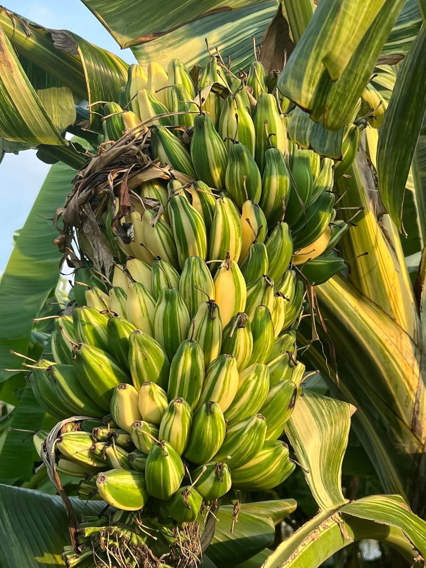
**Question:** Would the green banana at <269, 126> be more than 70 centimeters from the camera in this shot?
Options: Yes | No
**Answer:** Yes

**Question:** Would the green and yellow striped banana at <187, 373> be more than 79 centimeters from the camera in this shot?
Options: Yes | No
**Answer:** Yes

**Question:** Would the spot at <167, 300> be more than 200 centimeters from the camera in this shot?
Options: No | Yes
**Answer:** No

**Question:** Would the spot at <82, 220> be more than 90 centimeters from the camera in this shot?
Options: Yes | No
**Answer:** Yes

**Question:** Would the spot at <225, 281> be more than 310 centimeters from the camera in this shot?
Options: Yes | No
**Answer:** No

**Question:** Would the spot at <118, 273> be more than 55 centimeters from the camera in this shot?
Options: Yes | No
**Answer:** Yes

